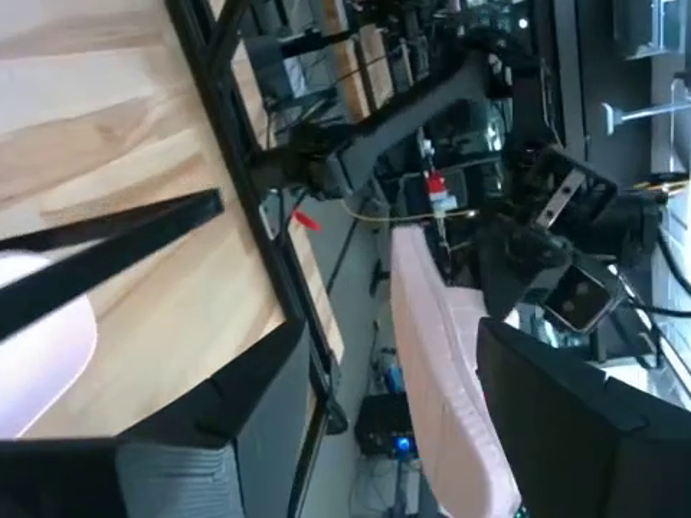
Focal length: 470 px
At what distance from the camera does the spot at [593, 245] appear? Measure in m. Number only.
0.321

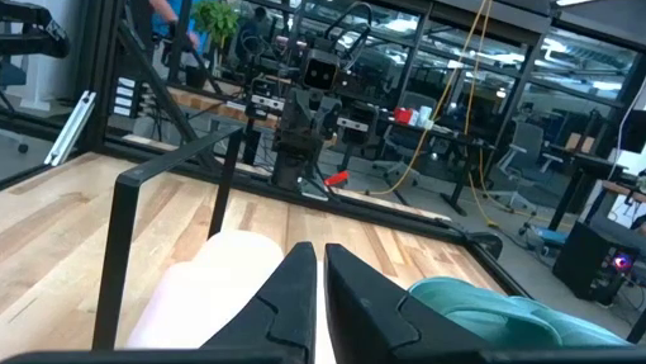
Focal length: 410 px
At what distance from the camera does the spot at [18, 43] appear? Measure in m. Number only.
0.606

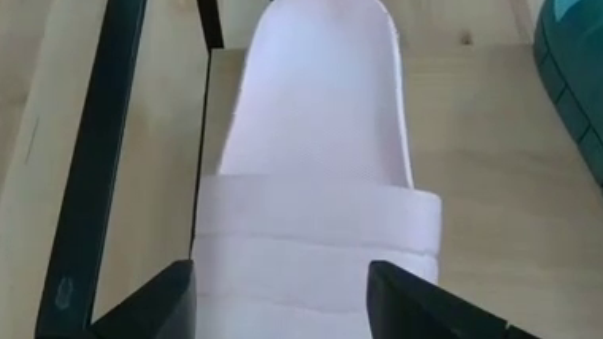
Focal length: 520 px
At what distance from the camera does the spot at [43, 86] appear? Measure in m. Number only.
0.349

